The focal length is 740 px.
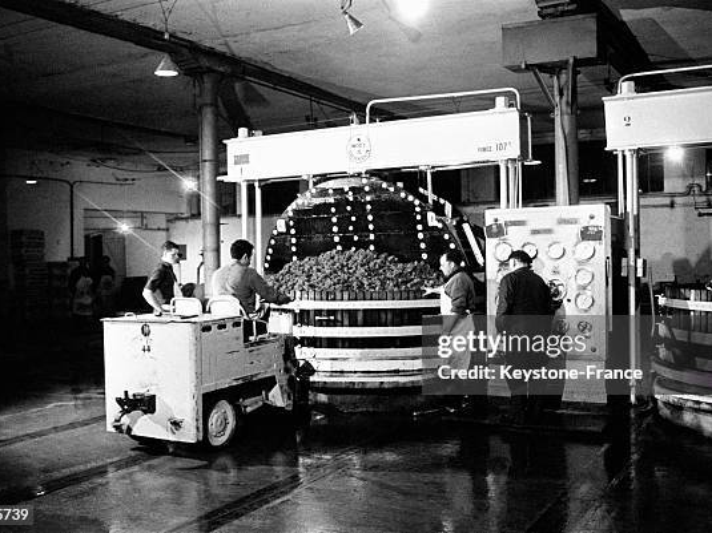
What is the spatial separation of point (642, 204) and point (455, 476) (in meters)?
12.3

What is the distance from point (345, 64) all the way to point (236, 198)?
12250 millimetres

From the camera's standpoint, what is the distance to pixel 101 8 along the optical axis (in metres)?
11.0

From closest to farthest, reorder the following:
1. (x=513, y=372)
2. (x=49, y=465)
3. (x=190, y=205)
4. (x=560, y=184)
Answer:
(x=49, y=465)
(x=513, y=372)
(x=560, y=184)
(x=190, y=205)

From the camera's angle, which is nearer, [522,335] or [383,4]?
[522,335]

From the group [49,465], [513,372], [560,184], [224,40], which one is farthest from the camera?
[224,40]

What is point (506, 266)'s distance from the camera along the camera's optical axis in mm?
8932

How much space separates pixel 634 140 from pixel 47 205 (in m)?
18.8

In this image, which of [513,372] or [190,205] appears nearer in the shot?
[513,372]

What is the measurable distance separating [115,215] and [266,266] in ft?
53.0

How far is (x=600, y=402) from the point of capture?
334 inches

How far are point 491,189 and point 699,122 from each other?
13.9 metres

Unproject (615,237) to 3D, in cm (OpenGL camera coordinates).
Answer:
(307, 35, -882)

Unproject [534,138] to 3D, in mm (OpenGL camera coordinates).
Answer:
(5255, 3765, -21975)

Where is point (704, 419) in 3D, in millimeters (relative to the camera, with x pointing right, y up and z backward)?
(3413, -1498, -7315)

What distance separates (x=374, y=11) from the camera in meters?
11.1

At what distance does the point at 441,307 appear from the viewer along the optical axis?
8823mm

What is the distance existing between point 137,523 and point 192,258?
15075 mm

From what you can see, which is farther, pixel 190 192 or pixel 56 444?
pixel 190 192

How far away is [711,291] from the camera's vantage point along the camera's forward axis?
748 centimetres

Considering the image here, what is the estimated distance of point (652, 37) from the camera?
12.8 m

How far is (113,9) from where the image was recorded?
1105 cm

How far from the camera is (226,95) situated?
16.9 meters
